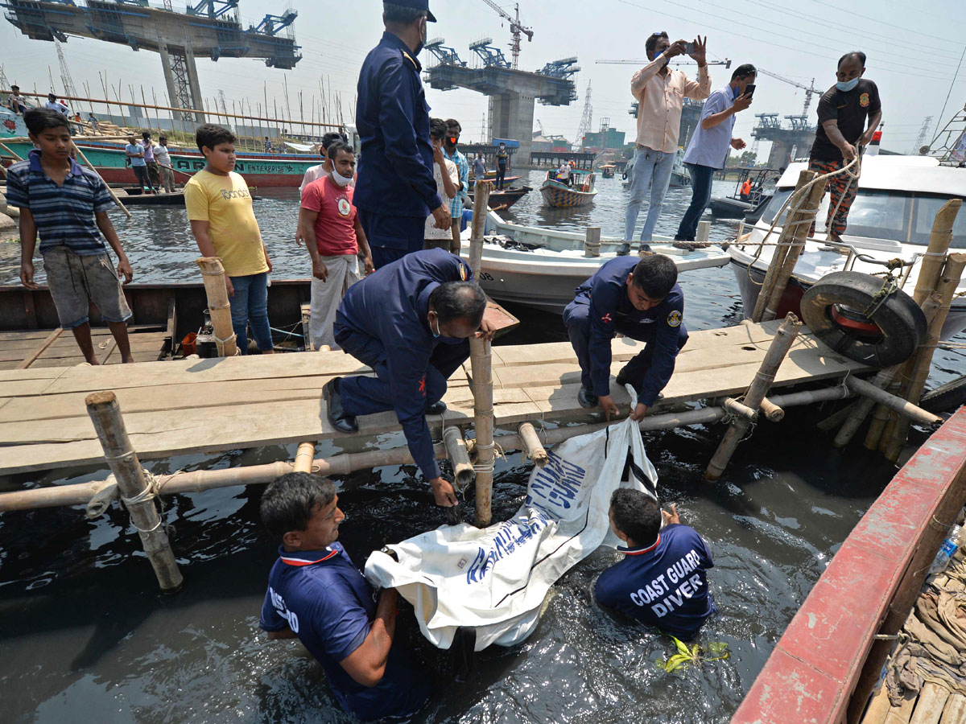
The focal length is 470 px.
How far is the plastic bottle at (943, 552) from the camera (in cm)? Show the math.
Edge pixels: (961, 526), (929, 574)
True span ≈ 34.5 cm
Span in pixels = √((961 − 929)² + (574 − 526)²) = 58 px
Depth = focal length × true span ÷ span in pixels = 470 × 34.5 ÷ 58 = 279.6 cm
